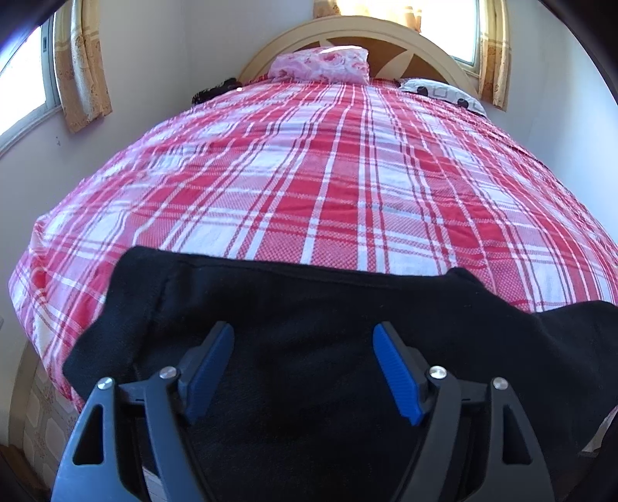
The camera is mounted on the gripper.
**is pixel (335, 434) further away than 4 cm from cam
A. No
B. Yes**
B.

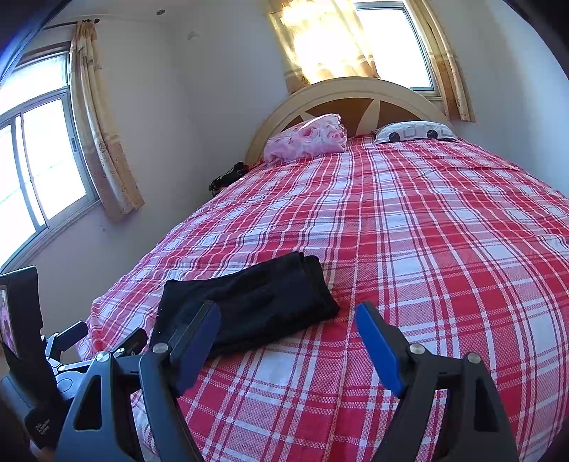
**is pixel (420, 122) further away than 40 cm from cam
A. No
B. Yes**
B.

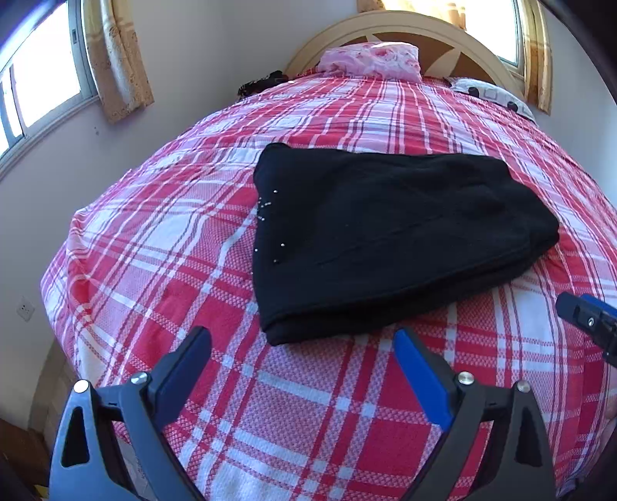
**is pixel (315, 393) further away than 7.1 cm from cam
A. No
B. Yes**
B.

